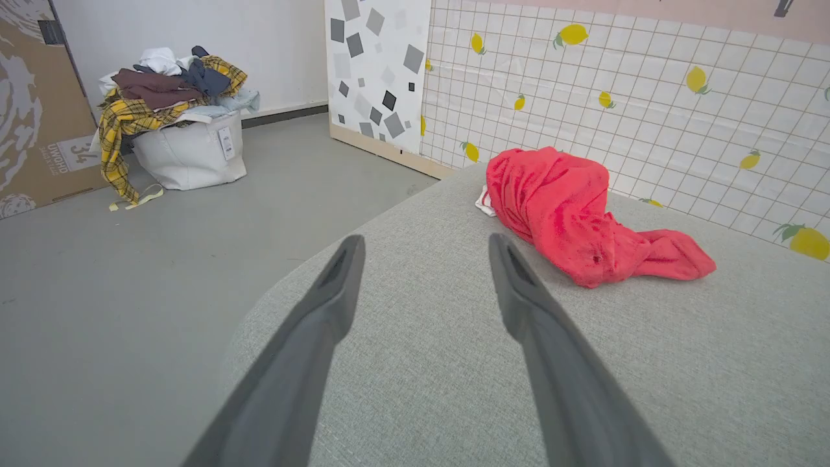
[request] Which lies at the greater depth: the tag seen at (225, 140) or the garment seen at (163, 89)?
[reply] My answer is the tag.
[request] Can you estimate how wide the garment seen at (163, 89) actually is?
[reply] 0.109 m
